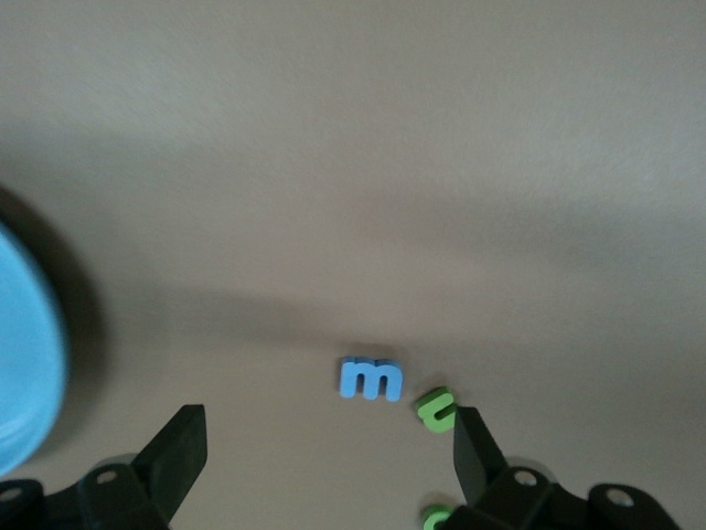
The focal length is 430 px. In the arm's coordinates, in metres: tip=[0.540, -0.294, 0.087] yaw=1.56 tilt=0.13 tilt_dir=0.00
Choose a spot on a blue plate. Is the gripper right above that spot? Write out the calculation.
Blue plate: pixel (33, 337)
Where the gripper would land: (338, 338)
Offset right in the image ≈ -0.181 m
Offset up in the image ≈ 0.006 m
Image right, in the arm's axes = (cos(yaw), sin(yaw)) = (cos(1.56), sin(1.56)) = (0.011, 1.000)
Image up, in the arm's axes = (-sin(yaw), cos(yaw)) = (-1.000, 0.011)
Move = offset right × image right + offset up × image up = -0.181 × (0.011, 1.000) + 0.006 × (-1.000, 0.011) = (-0.008, -0.181) m
Goal = tip + move = (0.540, -0.294) + (-0.008, -0.181) = (0.532, -0.475) m
Length of the move = √((-0.008)² + (-0.181)²) = 0.181 m
Lined up (within 0.02 m)? 0.181 ≥ 0.02, so no
